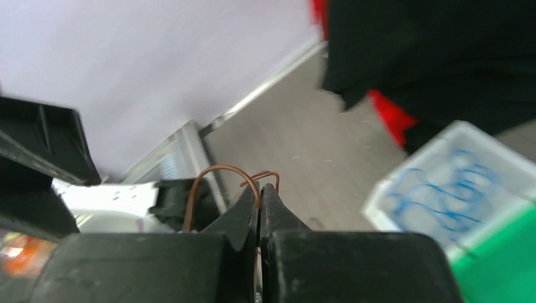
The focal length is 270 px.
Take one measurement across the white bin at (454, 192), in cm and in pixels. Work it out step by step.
Real size ≈ 12.3 cm
Opposite edges: (418, 151), (485, 234)
Size in the image = √((485 - 418)² + (234 - 151)²) = 107 px
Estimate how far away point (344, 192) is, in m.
0.48
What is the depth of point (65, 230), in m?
0.19
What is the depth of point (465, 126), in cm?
35.7
